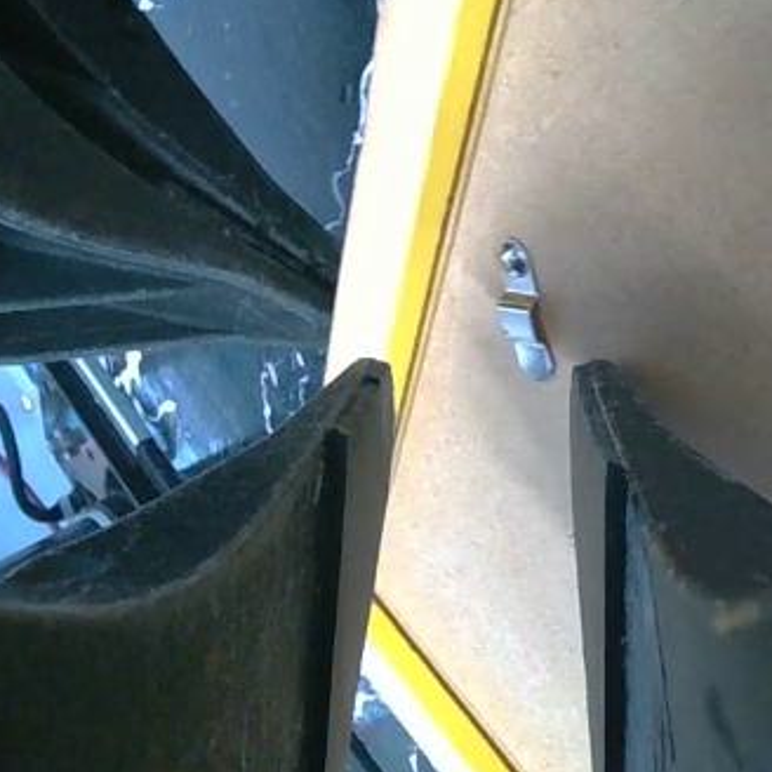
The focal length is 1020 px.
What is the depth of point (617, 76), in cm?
12.7
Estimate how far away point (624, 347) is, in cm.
14.5
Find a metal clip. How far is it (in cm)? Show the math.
Position in the image: (523, 285)
Endpoints: (506, 241), (534, 377)
Size in pixels = √((534 − 506)² + (377 − 241)²) = 139 px
Physical size ≈ 2.2 cm
Depth = focal length × physical size / size in pixels = 1020 × 2.2 / 139 = 16.1 cm
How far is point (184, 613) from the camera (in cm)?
6.3
